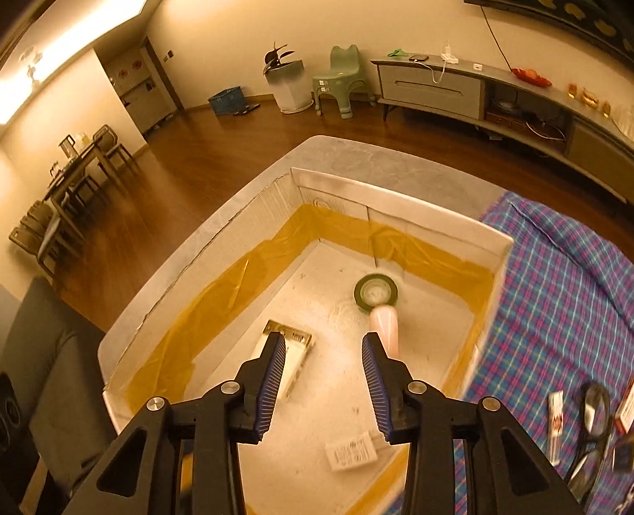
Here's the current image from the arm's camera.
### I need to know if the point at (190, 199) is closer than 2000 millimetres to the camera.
yes

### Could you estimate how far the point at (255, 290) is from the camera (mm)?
276 millimetres

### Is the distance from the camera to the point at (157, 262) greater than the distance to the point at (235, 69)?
no

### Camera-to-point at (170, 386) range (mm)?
218 millimetres

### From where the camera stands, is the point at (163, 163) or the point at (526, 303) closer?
the point at (526, 303)

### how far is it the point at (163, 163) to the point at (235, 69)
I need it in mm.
1349 millimetres

